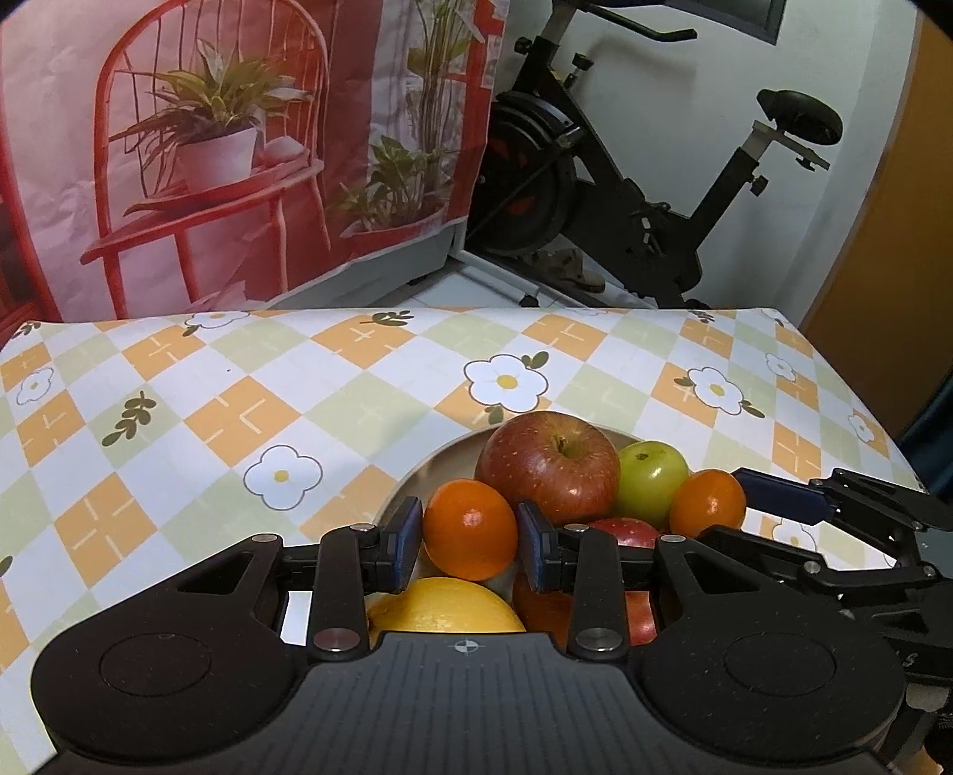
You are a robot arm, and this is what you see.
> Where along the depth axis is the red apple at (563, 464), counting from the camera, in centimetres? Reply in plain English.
It's about 17.7 cm away.
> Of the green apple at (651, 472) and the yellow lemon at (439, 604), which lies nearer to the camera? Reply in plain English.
That would be the yellow lemon.
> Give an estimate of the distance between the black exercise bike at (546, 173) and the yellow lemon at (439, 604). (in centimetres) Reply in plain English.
Roughly 116.5 cm in a straight line.
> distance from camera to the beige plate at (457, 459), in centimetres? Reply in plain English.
Approximately 21.8 cm.
